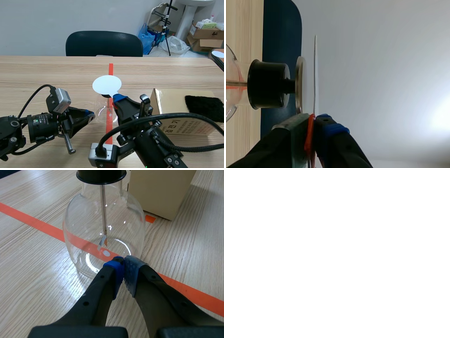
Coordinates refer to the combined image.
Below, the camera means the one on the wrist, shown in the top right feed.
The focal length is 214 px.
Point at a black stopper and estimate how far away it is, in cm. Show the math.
Position in the image: (269, 84)
Opposite edges: (247, 84), (294, 84)
Apparent span = 294 - 247 = 47 px
Actual span ≈ 3.4 cm
Distance = focal length × actual span / apparent span = 214 × 3.4 / 47 = 15.5 cm
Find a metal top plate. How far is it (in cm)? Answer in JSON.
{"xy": [301, 84], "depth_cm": 15.1}
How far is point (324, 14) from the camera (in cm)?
96.6
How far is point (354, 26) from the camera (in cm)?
101.3
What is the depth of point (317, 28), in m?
1.02
